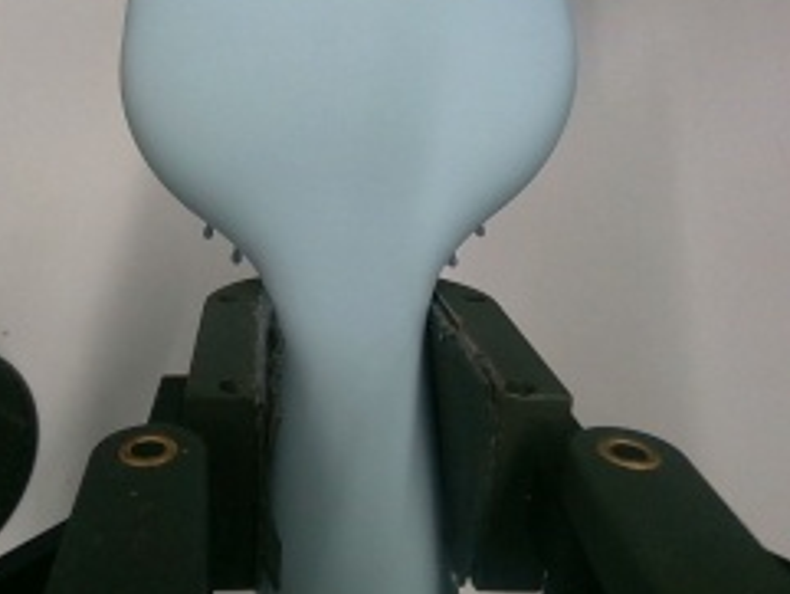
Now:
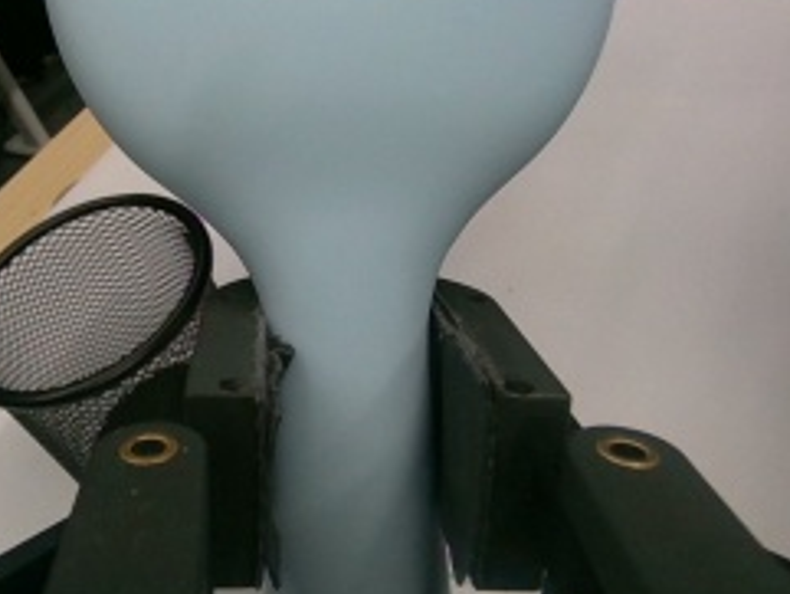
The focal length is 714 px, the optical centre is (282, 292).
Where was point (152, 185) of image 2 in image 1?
out of view
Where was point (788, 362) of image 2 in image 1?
[522, 213]
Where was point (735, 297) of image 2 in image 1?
hidden
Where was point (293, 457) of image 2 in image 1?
moved
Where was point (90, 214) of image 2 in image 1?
out of view
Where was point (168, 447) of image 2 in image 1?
on the gripper
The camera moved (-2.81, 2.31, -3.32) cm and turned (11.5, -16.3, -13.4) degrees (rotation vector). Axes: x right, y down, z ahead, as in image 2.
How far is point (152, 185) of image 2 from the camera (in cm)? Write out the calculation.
Match in image 1: out of view, so can't triangulate
Estimated depth ~ 44.2 cm
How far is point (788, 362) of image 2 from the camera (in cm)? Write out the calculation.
Match in image 1: (522, 213)
Lens distortion: small
Without the rotation = (522, 213) rotated by (-11.5, 16.3, 13.4) degrees = (777, 449)
Parallax in y = 449 - 362 = 87 px
Pixels from centre = 449 - 292 = 157 px
Depth = (focal length * move down - pixels from centre * move ahead) / parallax = (714 * 2.31 - 157 * (-3.32)) / 87 = (1649.34 - (-521.24)) / 87 = 2170.58 / 87 = 24.9 cm
